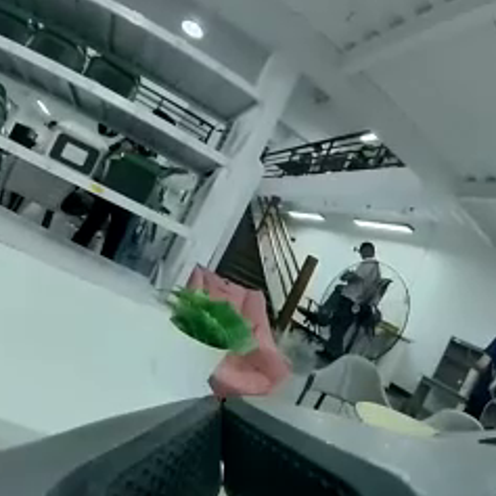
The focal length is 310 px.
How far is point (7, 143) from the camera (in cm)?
123.8
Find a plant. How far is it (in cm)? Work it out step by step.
Position in the image: (210, 321)
Endpoints: (171, 305), (252, 337)
Apparent span = √((252 - 171)² + (337 - 305)²) = 87 px
True span ≈ 13.6 cm
Depth = focal length · true span / apparent span = 310 · 13.6 / 87 = 48.5 cm
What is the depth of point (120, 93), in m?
1.480
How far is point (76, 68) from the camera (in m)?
1.397
